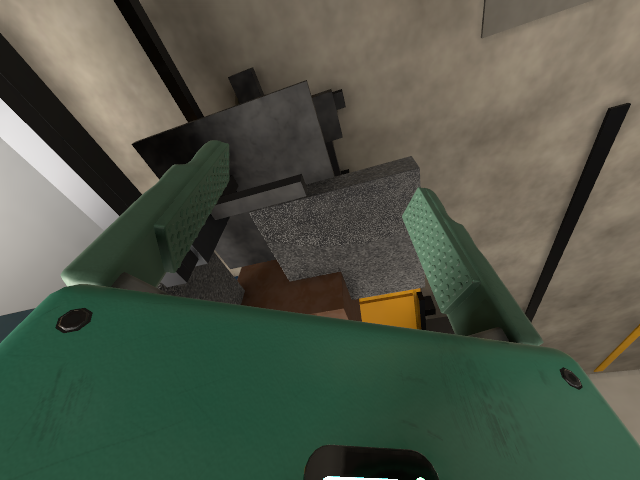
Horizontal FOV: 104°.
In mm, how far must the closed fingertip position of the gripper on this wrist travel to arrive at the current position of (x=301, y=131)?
598

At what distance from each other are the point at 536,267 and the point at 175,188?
2247 mm

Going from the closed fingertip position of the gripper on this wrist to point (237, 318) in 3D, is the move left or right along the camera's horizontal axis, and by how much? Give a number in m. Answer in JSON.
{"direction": "left", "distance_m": 0.018}

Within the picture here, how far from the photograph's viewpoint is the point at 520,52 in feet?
3.105

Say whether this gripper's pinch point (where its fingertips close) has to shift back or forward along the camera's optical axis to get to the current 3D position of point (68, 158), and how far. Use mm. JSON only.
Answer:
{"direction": "forward", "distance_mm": 213}

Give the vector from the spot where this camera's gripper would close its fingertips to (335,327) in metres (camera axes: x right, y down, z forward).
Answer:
(0.001, 0.049, -0.094)

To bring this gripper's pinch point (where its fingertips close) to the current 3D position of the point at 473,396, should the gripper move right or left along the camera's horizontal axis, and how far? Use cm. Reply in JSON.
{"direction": "right", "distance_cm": 2.5}

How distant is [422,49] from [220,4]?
0.739 m

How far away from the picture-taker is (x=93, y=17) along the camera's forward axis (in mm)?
890

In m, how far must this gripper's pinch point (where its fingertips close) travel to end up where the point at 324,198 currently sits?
0.586

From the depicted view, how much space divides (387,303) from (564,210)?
1119 millimetres

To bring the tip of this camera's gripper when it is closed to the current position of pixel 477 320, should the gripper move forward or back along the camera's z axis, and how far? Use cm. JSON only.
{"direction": "back", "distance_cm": 5.2}

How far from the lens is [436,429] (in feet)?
0.130

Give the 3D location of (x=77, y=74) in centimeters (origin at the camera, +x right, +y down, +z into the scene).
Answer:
(-96.9, -66.2, 100.2)

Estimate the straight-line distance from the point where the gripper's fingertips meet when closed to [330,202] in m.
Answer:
0.594

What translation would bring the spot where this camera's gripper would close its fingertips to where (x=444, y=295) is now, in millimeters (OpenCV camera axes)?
(50, 55, -38)

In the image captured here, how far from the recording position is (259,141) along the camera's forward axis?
696 millimetres

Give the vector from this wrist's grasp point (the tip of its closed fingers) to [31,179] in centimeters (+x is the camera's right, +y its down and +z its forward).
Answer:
(-45.9, -6.4, 25.4)

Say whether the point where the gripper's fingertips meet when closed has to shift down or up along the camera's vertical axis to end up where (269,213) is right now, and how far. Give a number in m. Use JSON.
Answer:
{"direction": "up", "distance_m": 0.048}

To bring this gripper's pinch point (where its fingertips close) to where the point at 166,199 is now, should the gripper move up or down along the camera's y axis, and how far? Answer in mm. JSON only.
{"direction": "down", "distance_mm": 18}
